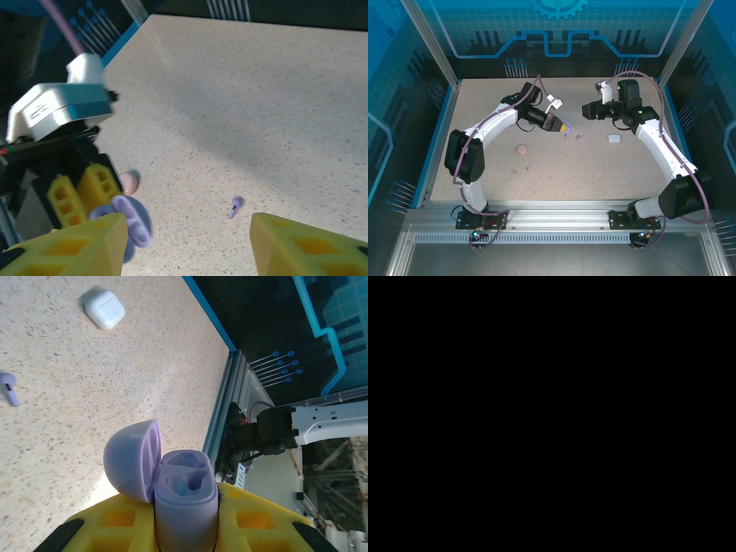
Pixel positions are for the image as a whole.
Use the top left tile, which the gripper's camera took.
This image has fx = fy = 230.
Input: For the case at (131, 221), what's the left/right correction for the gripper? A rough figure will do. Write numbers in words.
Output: Four centimetres left
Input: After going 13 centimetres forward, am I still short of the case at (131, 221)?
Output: No
